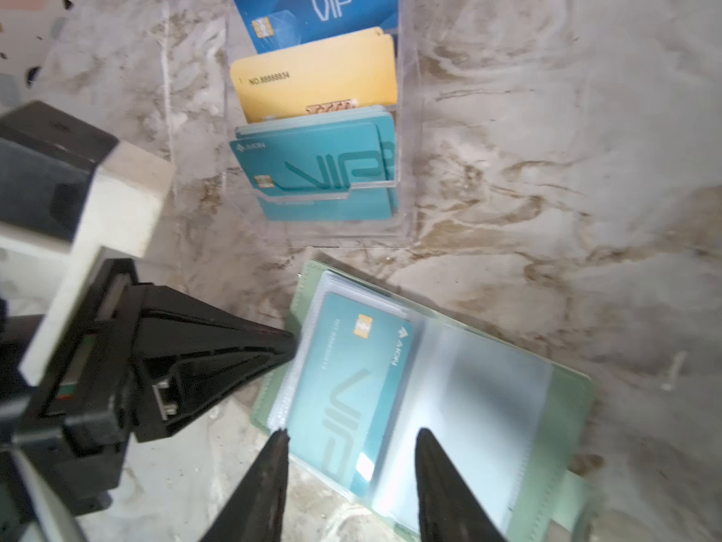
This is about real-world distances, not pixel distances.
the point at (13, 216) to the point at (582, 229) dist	0.227 m
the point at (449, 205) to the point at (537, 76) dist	0.083 m
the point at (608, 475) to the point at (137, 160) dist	0.227 m
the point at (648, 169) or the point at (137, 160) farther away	The point at (648, 169)
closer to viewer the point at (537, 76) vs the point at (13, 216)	The point at (13, 216)
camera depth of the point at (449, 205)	0.181 m
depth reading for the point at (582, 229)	0.159 m
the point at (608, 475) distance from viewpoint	0.141 m
